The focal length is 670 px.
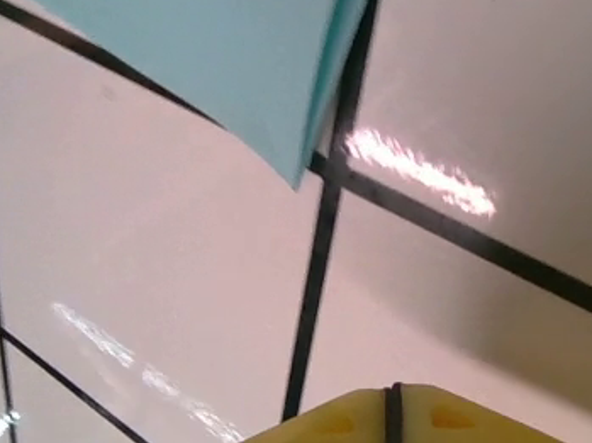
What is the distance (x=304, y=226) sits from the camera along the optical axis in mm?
114

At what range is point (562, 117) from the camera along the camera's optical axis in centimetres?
7.9

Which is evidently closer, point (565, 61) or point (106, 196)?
point (565, 61)

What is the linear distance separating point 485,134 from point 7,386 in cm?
18.6

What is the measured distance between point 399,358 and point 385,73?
0.049m

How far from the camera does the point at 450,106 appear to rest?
8.8 cm

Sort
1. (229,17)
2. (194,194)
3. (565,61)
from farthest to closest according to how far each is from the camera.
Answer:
(194,194) → (229,17) → (565,61)

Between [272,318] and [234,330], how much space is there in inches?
0.47

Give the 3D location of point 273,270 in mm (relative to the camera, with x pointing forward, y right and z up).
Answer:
(123, -4, -9)

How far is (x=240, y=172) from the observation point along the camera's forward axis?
11.9cm

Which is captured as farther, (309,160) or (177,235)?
(177,235)

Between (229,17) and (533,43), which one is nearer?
(533,43)

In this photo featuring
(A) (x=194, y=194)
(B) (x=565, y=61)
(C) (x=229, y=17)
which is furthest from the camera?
(A) (x=194, y=194)

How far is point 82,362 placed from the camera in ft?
0.604

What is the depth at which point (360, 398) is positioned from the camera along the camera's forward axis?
3.39 inches

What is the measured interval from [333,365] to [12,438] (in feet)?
0.514

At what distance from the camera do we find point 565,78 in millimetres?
77

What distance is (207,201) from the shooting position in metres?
0.127

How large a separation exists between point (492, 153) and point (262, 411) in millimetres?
81

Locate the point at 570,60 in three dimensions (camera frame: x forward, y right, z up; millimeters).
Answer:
(76, 33, 19)

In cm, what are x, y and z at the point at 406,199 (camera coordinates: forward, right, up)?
(9.9, 1.7, 0.3)

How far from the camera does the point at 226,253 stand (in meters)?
0.130

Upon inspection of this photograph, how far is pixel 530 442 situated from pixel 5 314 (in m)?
0.168
